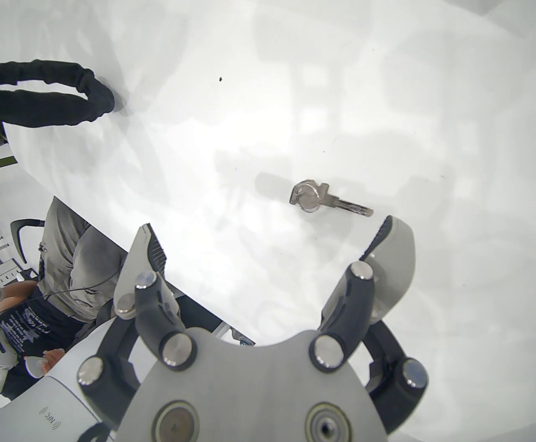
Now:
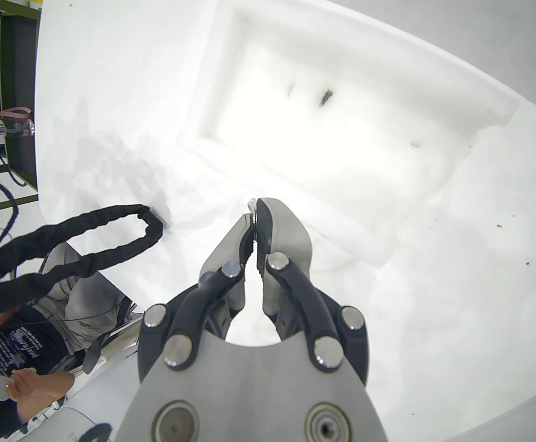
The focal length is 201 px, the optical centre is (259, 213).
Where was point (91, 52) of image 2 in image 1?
out of view
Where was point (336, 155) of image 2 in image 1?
out of view
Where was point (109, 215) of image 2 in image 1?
[20, 65]
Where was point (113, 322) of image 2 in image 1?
hidden
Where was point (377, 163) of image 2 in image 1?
out of view
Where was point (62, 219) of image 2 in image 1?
[27, 153]
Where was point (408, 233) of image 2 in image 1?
out of view
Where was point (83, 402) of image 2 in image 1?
[64, 371]
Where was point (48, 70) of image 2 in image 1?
out of view
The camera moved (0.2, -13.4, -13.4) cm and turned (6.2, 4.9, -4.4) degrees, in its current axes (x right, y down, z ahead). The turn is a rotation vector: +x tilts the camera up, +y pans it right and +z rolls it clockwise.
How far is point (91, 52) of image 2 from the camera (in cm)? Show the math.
Same point in image 1: out of view, so can't triangulate
Estimated depth ≈ 29.1 cm
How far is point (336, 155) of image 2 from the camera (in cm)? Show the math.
Same point in image 1: out of view, so can't triangulate
Estimated depth ≈ 19.8 cm
